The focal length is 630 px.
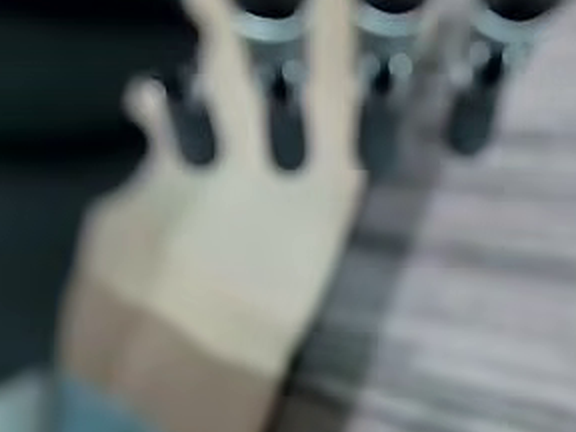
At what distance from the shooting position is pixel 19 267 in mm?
79

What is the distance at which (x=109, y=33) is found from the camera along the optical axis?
6.6cm

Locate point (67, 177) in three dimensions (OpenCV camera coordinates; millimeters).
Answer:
(-24, -4, 74)

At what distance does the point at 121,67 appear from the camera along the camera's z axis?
2.71 inches

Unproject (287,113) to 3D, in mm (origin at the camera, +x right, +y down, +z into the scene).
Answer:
(0, -23, 144)

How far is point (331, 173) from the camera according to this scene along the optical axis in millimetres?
608

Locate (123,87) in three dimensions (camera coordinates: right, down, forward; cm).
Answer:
(-1.7, -1.4, 7.1)

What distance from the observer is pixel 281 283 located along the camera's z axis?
56.8cm

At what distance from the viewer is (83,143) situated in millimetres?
73

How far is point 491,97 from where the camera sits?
0.125 meters

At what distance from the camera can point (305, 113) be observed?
0.146 meters

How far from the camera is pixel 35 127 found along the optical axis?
69 mm

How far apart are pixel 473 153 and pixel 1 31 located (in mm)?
102
